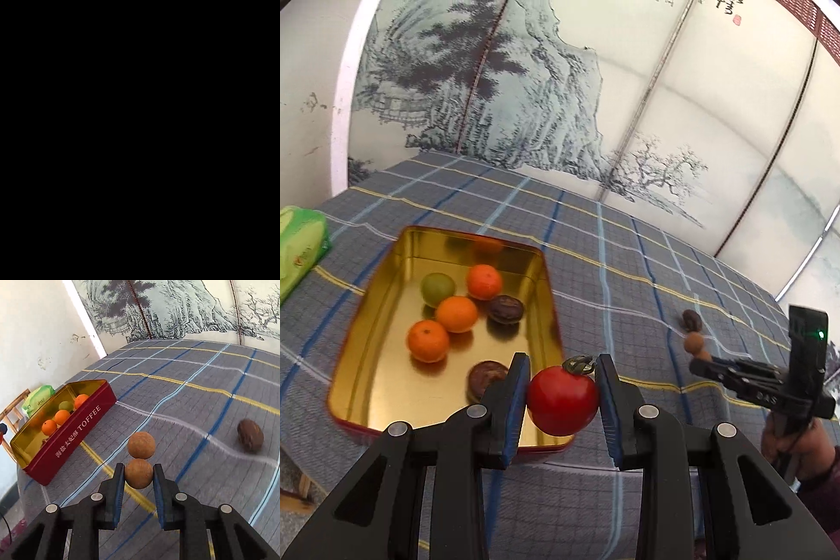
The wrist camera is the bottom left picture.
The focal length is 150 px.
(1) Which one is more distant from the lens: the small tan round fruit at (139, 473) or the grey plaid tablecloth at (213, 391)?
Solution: The grey plaid tablecloth lies farther out.
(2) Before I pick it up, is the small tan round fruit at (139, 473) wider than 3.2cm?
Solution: No
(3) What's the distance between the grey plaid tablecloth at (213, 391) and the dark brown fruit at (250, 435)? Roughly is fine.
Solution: The distance is about 14cm.
